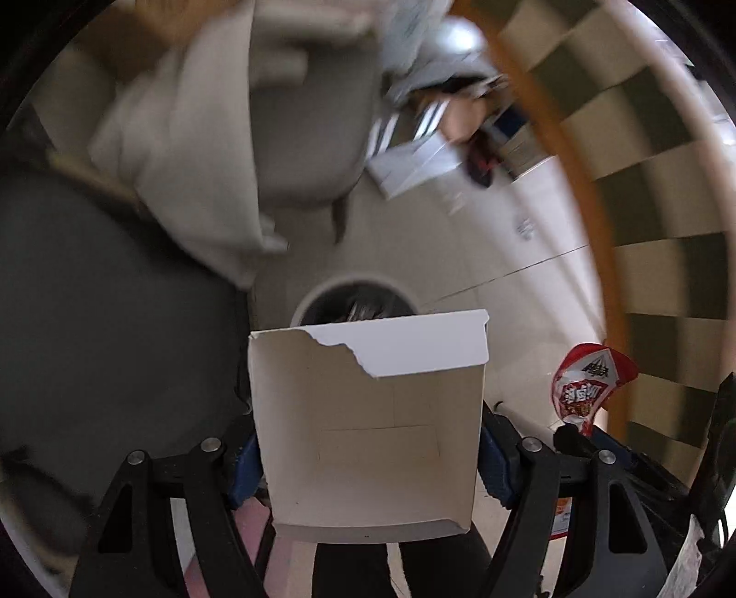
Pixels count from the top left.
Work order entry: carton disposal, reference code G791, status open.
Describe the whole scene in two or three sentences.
A two-fingered gripper holds an open white carton with a torn edge above a pale tiled floor. A round container sits behind it, with a grey seat and pale cloth toward the upper left. On the right are a green-and-cream checkered surface with a brown edge and a red-and-white packet.
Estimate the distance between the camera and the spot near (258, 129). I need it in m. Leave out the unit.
0.282
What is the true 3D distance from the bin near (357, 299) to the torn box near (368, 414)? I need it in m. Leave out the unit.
0.433
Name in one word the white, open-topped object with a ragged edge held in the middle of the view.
Box
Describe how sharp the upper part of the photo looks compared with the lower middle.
The upper part is noticeably blurred, while the lower middle is sharper.
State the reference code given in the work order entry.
The reference code is G791.
